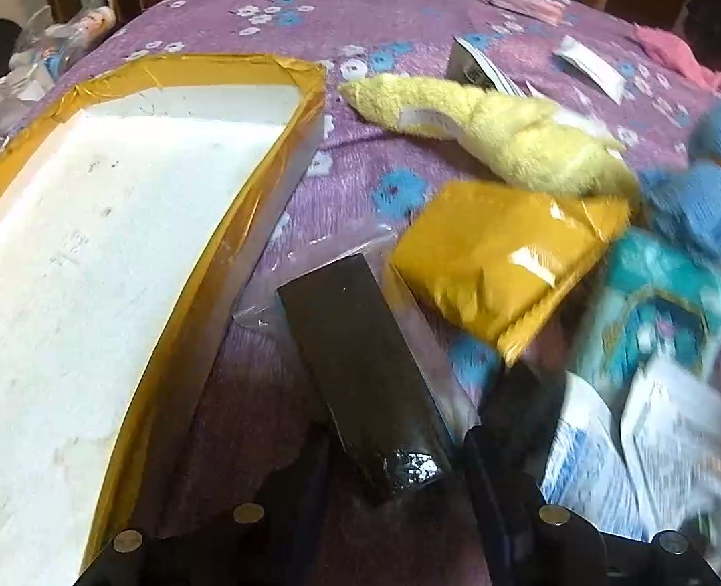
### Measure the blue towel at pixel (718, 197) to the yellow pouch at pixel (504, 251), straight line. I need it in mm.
My estimate is 75 millimetres.

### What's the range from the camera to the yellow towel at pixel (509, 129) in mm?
About 168 millimetres from the camera.

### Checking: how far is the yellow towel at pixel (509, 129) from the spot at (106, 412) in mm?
That's roughly 202 millimetres.

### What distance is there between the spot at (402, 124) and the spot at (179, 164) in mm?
Around 117 millimetres, point to point.

